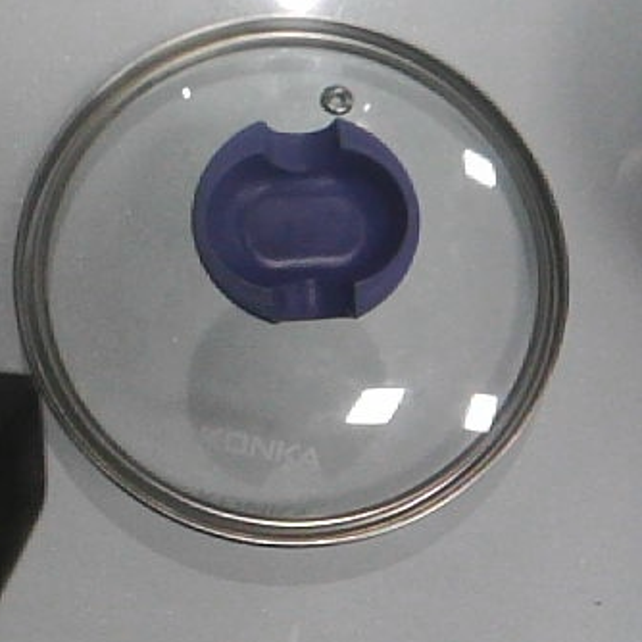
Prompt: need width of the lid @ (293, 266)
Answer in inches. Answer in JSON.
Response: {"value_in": 6.8}

